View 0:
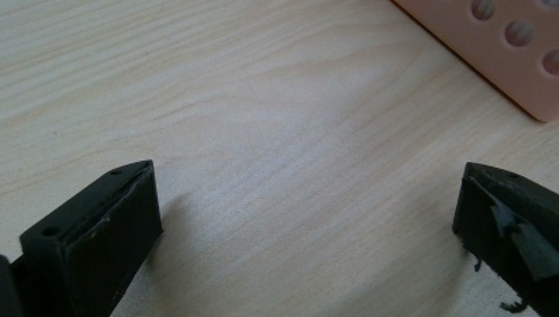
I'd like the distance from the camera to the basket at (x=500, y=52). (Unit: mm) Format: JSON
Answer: {"answer_mm": 98}
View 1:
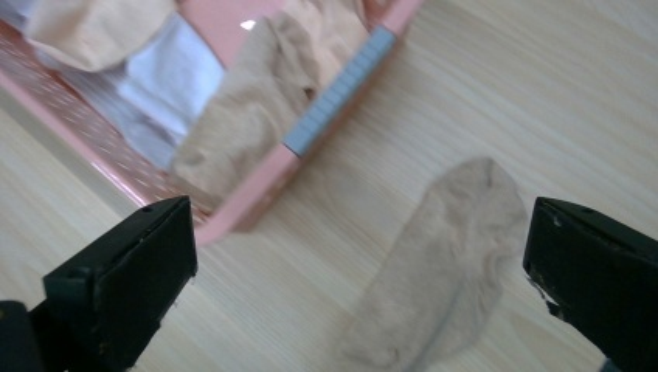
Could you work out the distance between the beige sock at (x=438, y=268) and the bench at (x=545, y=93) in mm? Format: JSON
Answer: {"answer_mm": 151}
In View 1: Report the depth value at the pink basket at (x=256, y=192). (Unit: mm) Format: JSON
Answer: {"answer_mm": 158}
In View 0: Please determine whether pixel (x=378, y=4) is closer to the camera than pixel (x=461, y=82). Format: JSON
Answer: {"answer": false}
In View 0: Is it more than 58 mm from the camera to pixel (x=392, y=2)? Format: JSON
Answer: {"answer": true}
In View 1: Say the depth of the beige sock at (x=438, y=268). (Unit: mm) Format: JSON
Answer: {"answer_mm": 225}
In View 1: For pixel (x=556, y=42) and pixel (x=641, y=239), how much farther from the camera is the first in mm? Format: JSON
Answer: {"answer_mm": 189}
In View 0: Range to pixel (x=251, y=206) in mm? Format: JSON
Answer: {"answer_mm": 95}
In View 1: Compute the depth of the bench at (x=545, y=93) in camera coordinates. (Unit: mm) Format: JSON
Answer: {"answer_mm": 245}
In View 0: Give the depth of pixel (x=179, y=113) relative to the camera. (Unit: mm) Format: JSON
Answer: {"answer_mm": 110}
